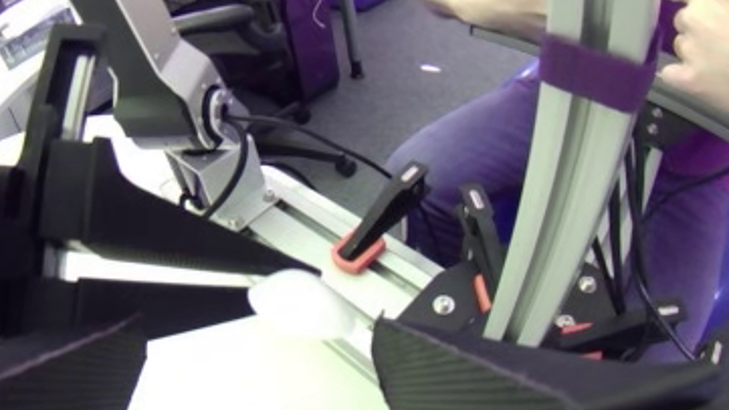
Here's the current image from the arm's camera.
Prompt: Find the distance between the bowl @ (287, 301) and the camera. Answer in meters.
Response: 0.126 m

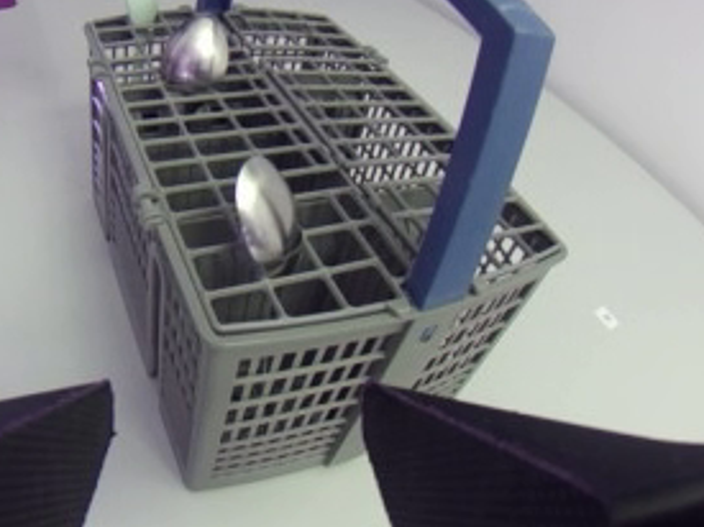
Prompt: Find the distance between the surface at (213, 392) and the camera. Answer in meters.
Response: 0.172 m

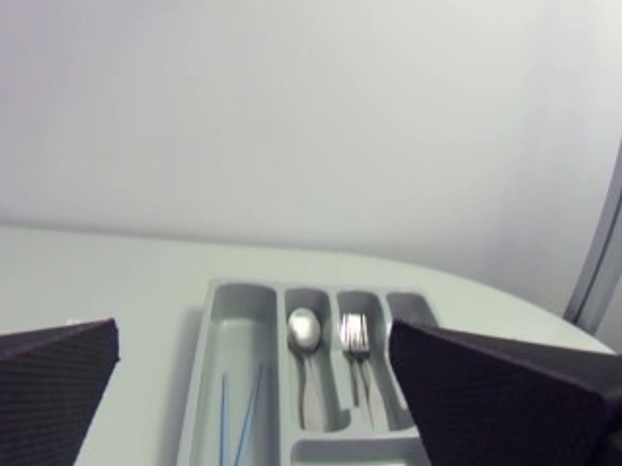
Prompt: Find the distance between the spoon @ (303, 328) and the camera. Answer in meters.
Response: 0.531 m

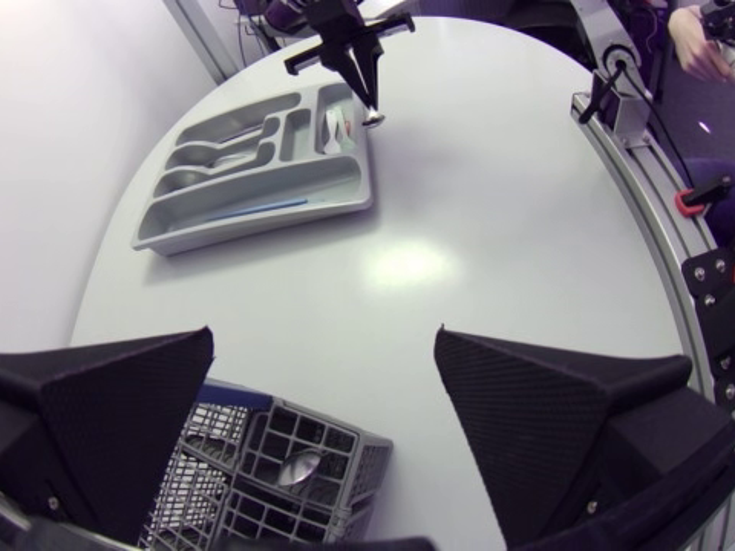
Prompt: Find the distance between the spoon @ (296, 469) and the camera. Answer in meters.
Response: 0.167 m

